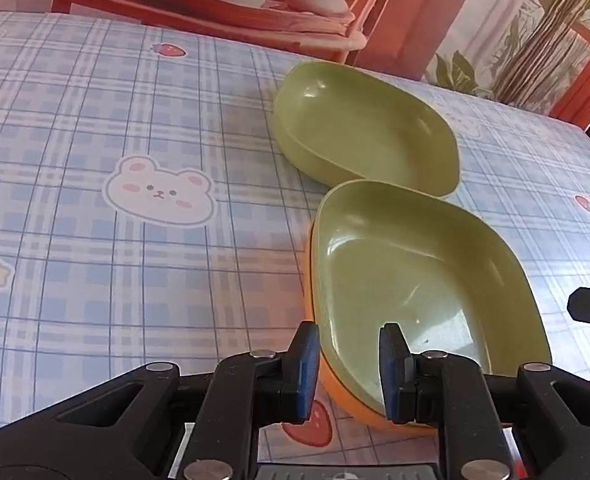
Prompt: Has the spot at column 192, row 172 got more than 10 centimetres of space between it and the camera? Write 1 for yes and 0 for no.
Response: 1

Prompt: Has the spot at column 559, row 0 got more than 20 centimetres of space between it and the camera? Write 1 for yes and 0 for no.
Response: 1

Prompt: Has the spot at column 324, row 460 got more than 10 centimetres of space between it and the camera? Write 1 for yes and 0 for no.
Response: 1

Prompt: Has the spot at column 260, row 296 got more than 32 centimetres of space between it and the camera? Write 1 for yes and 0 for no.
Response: 0

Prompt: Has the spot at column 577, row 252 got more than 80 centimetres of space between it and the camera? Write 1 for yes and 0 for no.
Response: 0

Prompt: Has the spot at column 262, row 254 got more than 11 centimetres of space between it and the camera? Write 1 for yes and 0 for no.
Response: 1

